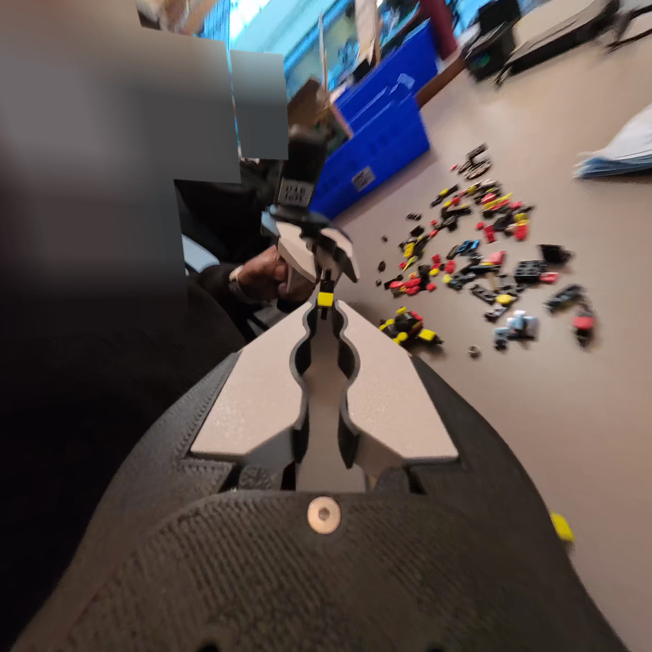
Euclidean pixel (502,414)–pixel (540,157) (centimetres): 29
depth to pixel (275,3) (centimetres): 446
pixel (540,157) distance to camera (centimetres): 29
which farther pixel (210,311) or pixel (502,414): pixel (210,311)
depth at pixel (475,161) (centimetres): 37
